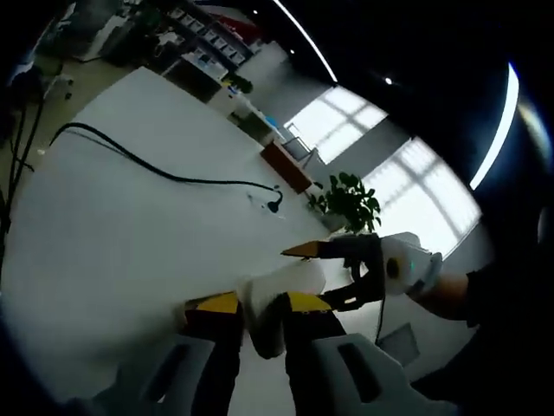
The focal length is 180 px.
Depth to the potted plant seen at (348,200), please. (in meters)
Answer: 0.923 meters
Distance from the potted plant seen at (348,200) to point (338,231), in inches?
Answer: 8.1 inches
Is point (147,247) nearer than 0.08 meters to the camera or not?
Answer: no
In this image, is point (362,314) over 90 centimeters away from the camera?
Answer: no
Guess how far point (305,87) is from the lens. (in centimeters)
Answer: 405.2 centimeters
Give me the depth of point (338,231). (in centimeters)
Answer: 102.4 centimeters
